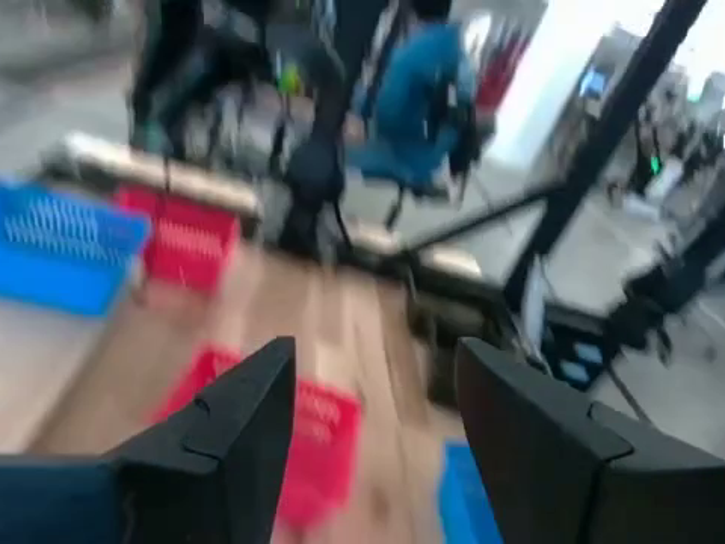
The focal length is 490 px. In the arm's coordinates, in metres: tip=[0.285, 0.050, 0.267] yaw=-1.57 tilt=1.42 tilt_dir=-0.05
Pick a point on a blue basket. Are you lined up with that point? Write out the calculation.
Blue basket: pixel (12, 256)
Spot straight below the gripper: below the picture
Gap right in the picture ≈ -0.236 m
Gap up in the picture ≈ 0.273 m
Picture right, in the arm's axes = (cos(yaw), sin(yaw)) = (cos(-1.57), sin(-1.57)) = (0.001, -1.000)
Picture up, in the arm's axes = (-sin(yaw), cos(yaw)) = (1.000, 0.001)
Move = gap right * picture right + gap up * picture up = -0.236 * (0.001, -1.000) + 0.273 * (1.000, 0.001) = (0.273, 0.236) m
New position = tip + move = (0.285, 0.050) + (0.273, 0.236) = (0.558, 0.286) m
Distance to move = sqrt(0.273^2 + 0.236^2) = 0.361 m
Lined up (within 0.02 m)? 0.361 >= 0.02, so no
